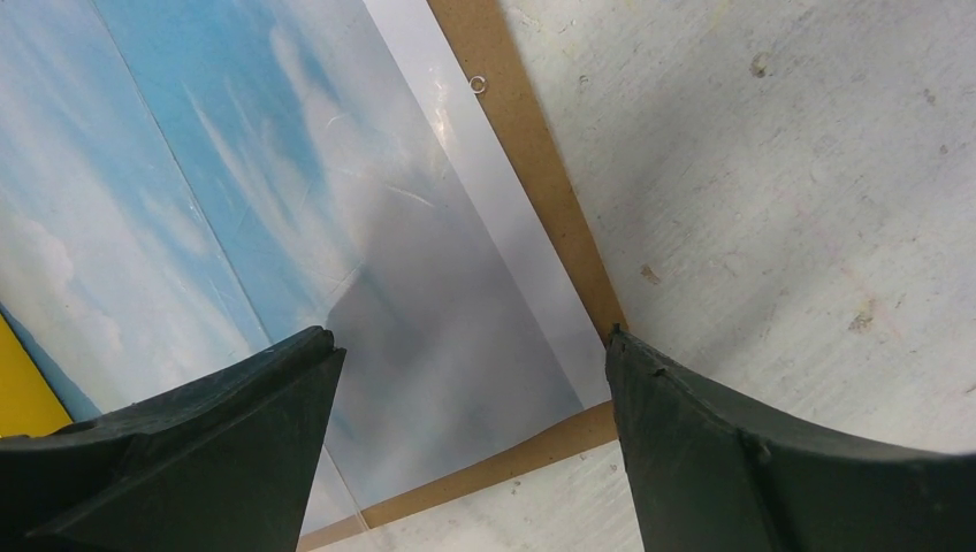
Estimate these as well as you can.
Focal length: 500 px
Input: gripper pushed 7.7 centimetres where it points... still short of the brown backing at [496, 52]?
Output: no
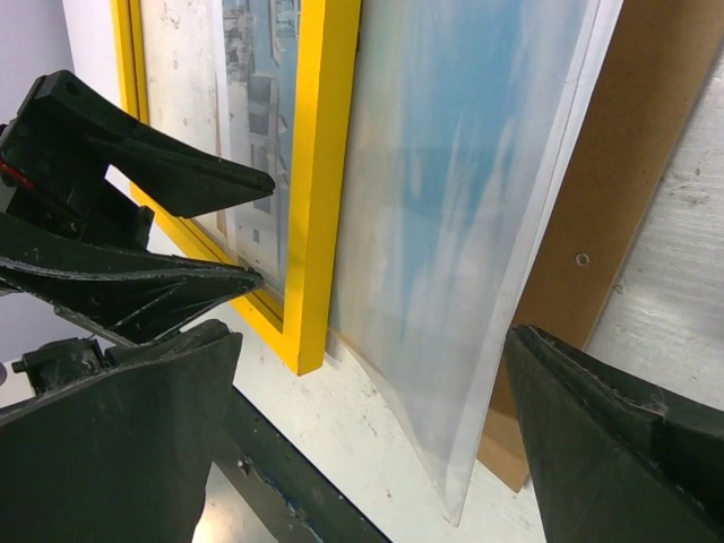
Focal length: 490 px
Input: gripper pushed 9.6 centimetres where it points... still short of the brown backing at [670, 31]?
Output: no
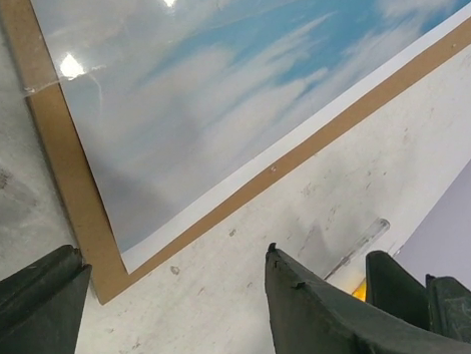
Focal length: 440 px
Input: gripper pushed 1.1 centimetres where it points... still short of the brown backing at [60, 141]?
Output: yes
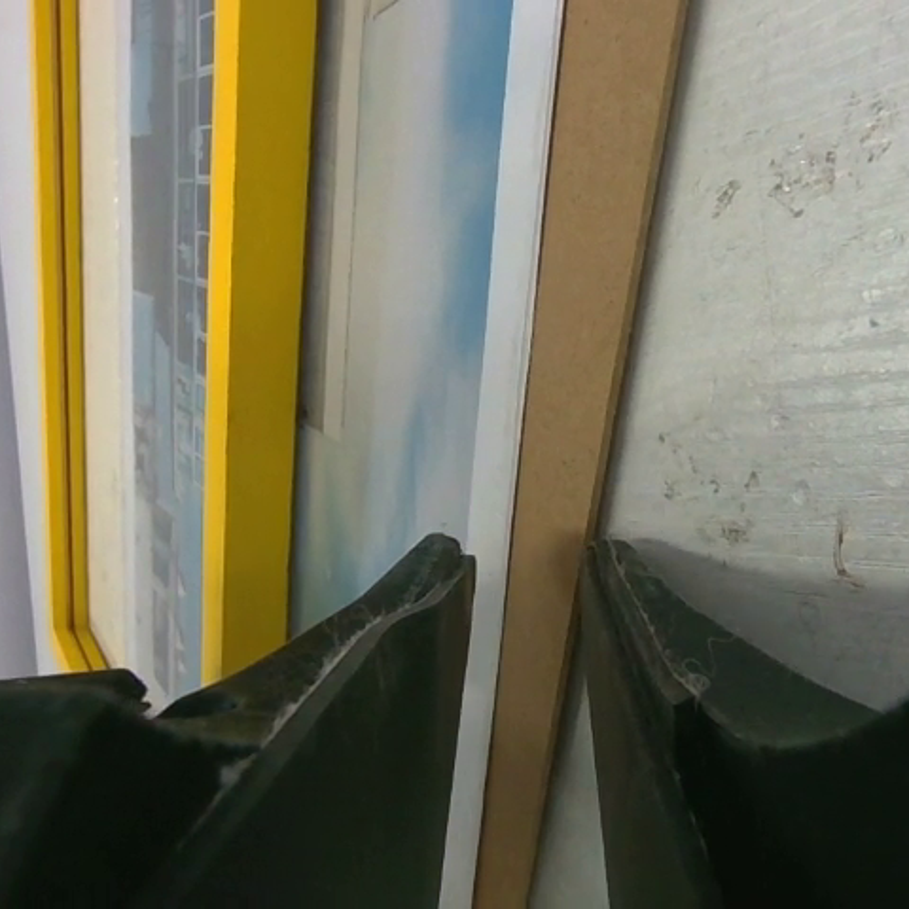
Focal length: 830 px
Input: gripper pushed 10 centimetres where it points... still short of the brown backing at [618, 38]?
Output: no
